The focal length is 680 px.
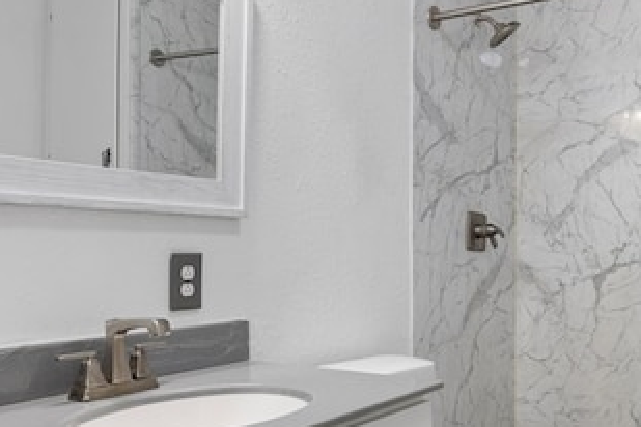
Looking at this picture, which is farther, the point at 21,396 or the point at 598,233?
the point at 598,233

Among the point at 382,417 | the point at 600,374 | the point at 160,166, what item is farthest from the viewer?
the point at 600,374

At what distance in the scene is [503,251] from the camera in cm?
272

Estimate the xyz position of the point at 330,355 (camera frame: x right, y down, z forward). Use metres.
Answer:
(0.03, 0.40, 1.91)

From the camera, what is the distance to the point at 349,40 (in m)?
2.02

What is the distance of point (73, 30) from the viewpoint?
1.42 metres

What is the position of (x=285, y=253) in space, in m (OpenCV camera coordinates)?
(-0.08, 0.11, 1.80)

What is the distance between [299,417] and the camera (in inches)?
42.7

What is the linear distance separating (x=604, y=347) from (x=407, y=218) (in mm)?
1038

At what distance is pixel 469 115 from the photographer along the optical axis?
2.54 meters

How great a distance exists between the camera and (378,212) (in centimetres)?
210

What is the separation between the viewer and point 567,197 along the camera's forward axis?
105 inches

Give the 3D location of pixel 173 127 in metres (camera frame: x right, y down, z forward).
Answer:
(-0.31, -0.19, 1.58)

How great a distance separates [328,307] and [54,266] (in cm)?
77

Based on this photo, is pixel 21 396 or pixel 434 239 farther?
pixel 434 239

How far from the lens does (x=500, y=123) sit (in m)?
2.74

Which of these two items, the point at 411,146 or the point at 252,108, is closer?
the point at 252,108

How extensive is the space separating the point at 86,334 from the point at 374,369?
0.75 meters

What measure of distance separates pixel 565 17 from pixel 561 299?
1.17 m

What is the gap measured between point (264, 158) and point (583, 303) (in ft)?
5.07

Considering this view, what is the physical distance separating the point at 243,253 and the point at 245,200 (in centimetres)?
13

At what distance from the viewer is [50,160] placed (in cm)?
136

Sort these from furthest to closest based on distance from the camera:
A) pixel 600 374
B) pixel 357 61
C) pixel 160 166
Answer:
pixel 600 374 → pixel 357 61 → pixel 160 166
